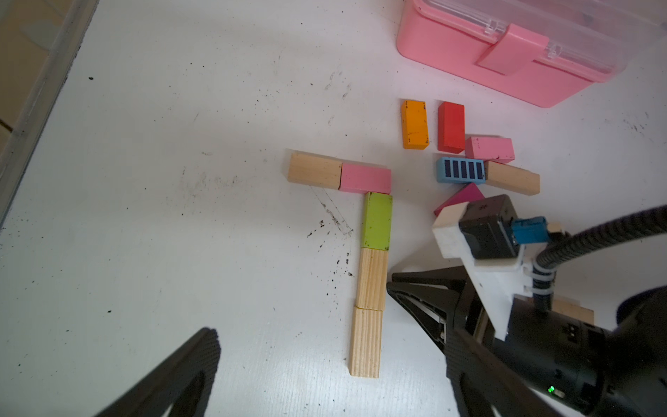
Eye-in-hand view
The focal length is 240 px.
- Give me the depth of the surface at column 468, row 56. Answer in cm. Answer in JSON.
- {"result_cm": 29.6}
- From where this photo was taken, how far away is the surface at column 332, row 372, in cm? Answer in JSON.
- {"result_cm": 24.2}
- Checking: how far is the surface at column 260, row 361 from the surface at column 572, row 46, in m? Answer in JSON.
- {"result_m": 0.460}
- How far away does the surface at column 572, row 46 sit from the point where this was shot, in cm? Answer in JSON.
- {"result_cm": 25.9}
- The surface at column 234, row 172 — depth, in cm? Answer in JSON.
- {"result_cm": 26.7}
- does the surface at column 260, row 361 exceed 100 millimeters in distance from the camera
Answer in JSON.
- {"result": true}
